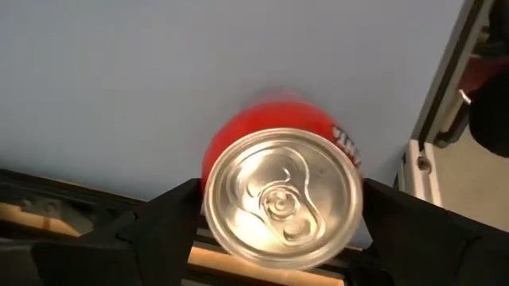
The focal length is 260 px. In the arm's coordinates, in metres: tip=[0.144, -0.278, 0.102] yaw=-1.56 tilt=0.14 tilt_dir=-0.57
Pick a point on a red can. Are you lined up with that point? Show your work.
Red can: at (283, 198)
Spot straight below the gripper: (281, 190)
Error right in the picture ≈ -0.003 m
Error up in the picture ≈ 0.008 m (as if seen from straight overhead; perspective puts the point's pixel below the landing spot)
Picture right, in the arm's axes = (cos(yaw), sin(yaw)) = (cos(-1.56), sin(-1.56)) = (0.011, -1.000)
Picture up, in the arm's axes = (-sin(yaw), cos(yaw)) = (1.000, 0.011)
Move = error right × picture right + error up × picture up = -0.003 × (0.011, -1.000) + 0.008 × (1.000, 0.011) = (0.008, 0.003) m
Goal = tip + move = (0.144, -0.278) + (0.008, 0.003) = (0.152, -0.275) m
Length of the move = √(0.008² + 0.003²) = 0.009 m
Lined up (within 0.02 m)? 0.009 < 0.02, so yes
